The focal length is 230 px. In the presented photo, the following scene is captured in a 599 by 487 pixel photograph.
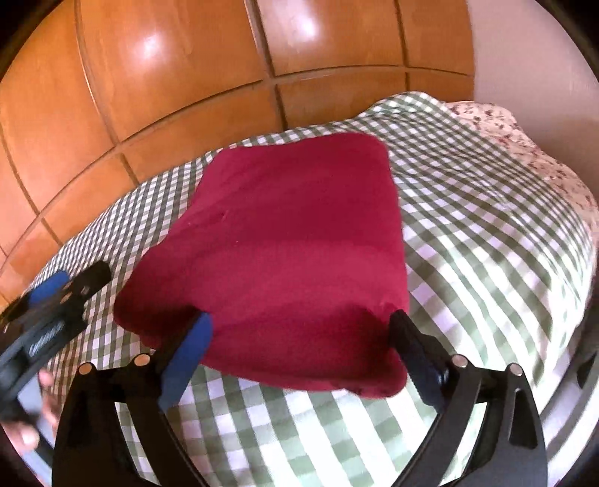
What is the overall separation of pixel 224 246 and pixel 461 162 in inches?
14.86

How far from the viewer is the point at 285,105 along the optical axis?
0.459 metres

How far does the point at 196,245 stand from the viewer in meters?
0.145

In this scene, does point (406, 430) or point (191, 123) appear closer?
point (406, 430)

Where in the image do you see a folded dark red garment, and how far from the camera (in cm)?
[292, 243], 13.0 cm

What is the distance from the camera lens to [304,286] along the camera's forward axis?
118 millimetres

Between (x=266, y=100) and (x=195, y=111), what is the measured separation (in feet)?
0.526

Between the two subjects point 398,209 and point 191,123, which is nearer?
point 398,209

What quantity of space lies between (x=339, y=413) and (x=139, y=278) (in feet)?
0.516

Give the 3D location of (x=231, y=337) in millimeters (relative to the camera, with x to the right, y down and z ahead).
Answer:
(-37, 47, 116)

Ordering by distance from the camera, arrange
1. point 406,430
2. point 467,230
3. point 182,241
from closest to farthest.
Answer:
point 406,430 < point 182,241 < point 467,230

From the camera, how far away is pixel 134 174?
0.428 m

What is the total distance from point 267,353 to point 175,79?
20.72 inches

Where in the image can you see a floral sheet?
(524, 150)

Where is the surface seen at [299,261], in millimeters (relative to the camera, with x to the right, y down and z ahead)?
(-1, 5, 123)

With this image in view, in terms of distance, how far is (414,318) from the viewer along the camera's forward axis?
0.143 metres

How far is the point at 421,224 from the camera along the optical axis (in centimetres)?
20.1

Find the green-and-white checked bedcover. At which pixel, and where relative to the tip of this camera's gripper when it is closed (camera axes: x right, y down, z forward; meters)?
[486,232], offset (0.187, -0.055, 0.050)

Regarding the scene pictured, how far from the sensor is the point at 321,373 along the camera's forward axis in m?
0.105

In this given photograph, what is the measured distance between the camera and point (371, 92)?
1.601 feet
